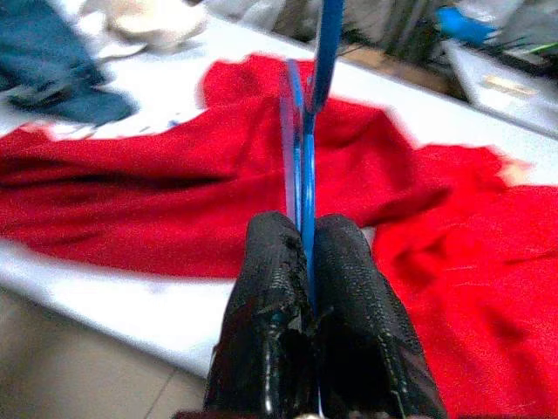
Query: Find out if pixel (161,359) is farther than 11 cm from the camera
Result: Yes.
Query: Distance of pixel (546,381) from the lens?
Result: 18.6 cm.
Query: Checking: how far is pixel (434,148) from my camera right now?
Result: 42.0 cm.
